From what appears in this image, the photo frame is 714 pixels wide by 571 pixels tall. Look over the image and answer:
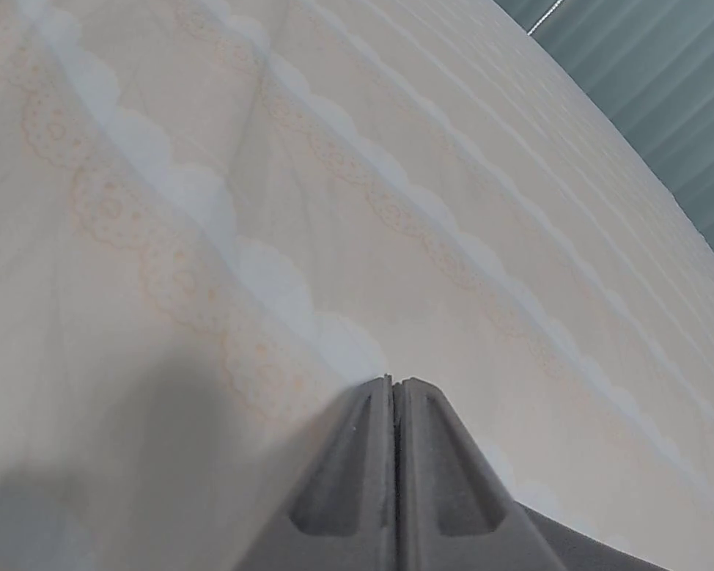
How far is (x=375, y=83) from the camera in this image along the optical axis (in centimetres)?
18.6

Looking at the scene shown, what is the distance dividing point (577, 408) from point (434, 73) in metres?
0.23

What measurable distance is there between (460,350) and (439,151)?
0.359 feet

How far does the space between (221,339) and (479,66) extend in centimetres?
35.8

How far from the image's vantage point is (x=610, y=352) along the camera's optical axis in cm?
18.9

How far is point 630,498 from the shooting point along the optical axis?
14.1 cm

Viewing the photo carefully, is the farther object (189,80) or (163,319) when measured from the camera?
(189,80)

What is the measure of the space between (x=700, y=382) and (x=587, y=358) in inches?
8.19

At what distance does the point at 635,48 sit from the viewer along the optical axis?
86.9 cm

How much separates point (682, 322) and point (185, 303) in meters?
0.41

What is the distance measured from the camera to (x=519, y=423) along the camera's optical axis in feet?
0.42

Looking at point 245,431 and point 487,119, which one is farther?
point 487,119

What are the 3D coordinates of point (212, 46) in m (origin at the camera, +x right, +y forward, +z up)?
(-0.061, 0.130, 0.093)

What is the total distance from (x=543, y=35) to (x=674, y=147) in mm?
611

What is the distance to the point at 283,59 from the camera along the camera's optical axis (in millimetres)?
152

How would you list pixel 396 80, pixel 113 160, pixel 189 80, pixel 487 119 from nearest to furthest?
1. pixel 113 160
2. pixel 189 80
3. pixel 396 80
4. pixel 487 119

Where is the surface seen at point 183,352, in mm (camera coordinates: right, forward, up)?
(-39, 84, -16)

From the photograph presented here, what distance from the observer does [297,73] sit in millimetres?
153

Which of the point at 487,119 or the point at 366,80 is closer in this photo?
the point at 366,80

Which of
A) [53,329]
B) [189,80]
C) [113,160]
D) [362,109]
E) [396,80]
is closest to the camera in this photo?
[53,329]

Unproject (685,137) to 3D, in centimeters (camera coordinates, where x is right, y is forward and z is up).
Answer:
(111.6, 94.4, 44.2)

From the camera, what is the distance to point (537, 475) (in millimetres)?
122

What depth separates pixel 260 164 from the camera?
0.391 feet
